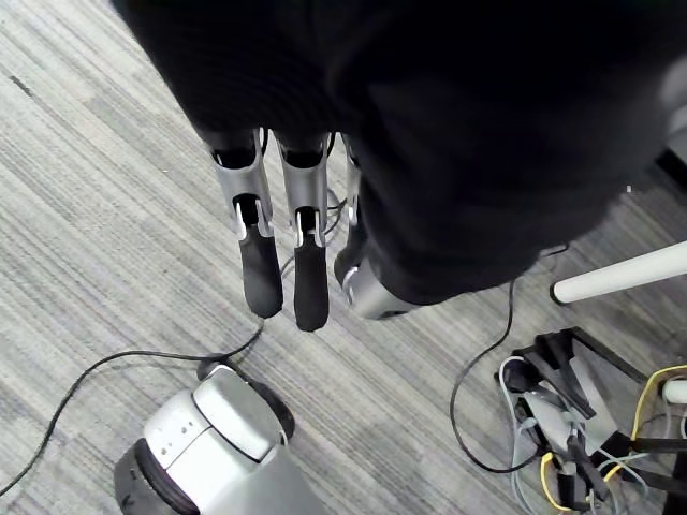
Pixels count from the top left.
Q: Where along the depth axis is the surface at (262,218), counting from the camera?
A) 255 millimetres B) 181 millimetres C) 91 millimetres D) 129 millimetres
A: D
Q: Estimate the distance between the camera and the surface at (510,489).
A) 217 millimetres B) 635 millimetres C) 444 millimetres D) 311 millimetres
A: B
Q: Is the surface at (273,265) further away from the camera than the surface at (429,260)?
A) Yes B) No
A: A
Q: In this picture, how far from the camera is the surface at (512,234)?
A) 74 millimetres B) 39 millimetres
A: A
